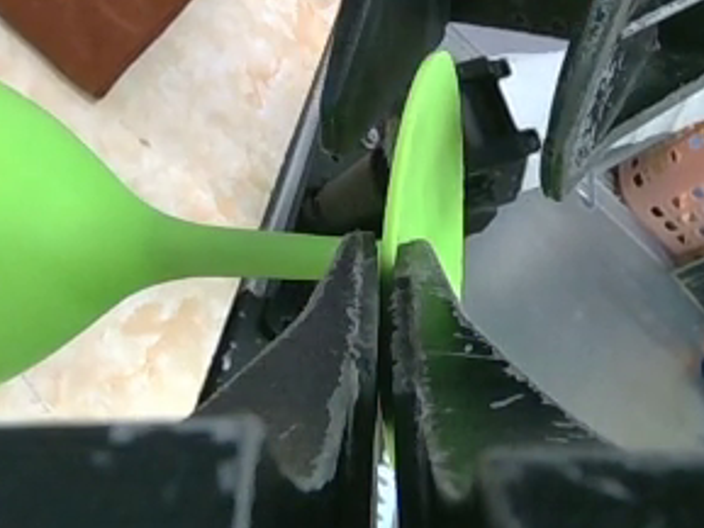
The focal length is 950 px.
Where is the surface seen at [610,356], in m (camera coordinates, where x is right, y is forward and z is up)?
(0.210, 0.784, -0.074)

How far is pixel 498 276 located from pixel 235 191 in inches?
9.48

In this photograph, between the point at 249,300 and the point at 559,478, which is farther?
the point at 249,300

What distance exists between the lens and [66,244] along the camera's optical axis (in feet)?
0.55

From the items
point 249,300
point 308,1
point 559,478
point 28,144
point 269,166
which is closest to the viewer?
point 559,478

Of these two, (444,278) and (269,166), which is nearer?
(444,278)

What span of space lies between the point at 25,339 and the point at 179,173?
0.37 m

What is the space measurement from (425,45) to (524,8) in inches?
1.28

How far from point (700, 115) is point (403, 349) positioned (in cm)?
46.8

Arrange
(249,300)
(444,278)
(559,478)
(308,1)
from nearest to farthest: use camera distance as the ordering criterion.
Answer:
(559,478), (444,278), (249,300), (308,1)

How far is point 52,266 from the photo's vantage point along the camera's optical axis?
0.552 ft

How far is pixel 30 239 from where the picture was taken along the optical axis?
166 mm

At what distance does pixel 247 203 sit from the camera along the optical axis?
56.7 cm

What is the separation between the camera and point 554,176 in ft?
0.56

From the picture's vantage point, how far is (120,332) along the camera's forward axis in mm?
469

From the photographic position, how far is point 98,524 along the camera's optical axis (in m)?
0.03

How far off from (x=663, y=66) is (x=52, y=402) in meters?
0.32

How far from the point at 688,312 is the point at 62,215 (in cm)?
84.9

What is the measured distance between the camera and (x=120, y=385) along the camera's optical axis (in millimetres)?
458

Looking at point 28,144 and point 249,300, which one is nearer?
point 28,144

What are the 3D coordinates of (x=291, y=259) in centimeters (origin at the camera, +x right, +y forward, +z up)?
(-1.1, 17.0, 0.1)

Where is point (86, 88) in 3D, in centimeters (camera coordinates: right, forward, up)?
(-14.2, 50.6, 9.4)

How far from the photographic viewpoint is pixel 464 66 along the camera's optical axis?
50.0 cm
